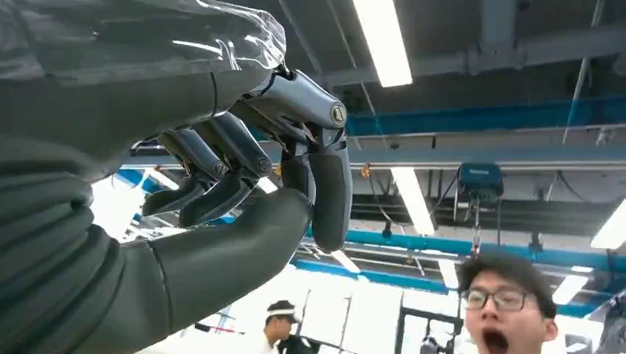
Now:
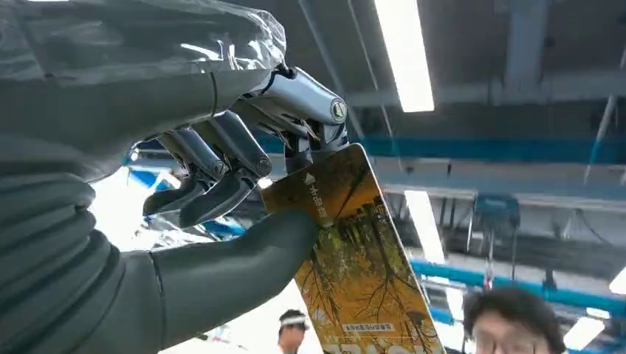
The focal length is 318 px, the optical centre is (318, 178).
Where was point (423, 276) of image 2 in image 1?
[416, 250]
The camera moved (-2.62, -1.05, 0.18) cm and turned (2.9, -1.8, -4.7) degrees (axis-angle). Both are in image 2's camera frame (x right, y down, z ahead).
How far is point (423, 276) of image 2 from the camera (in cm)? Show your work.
In image 1: (416, 250)
Lens distortion: small
Corrected for the turn = (416, 250) rotated by (-2.9, 1.8, 4.7) degrees = (421, 276)
Parallax in x = 421 - 423 = -2 px, too small to triangulate
Depth ~ 385.4 cm
